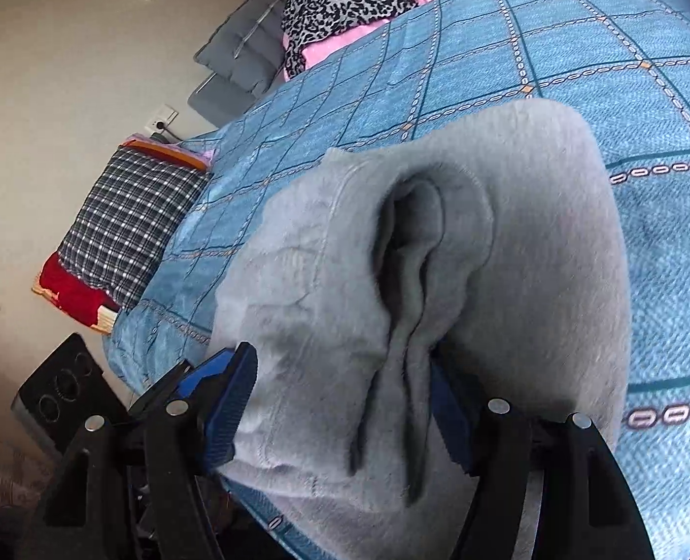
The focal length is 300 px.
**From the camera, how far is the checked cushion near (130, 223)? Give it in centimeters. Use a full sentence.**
The checked cushion near (130, 223) appears at a camera distance of 66.3 cm.

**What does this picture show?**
A black gripper with blue pads reaches toward a folded grey piece of fabric on a bed with a blue patterned cover, with cushions and a pale wall in the background.

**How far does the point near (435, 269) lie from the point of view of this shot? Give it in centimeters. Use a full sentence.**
The point near (435, 269) is at a depth of 11.8 cm.

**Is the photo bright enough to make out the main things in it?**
Yes, the lighting is good enough to see the main things clearly, though the lower left corner is dark.

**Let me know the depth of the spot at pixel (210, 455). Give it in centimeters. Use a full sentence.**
From the viewpoint of this photo, the spot at pixel (210, 455) is 6.6 cm away.

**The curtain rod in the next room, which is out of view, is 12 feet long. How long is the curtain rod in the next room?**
12 feet

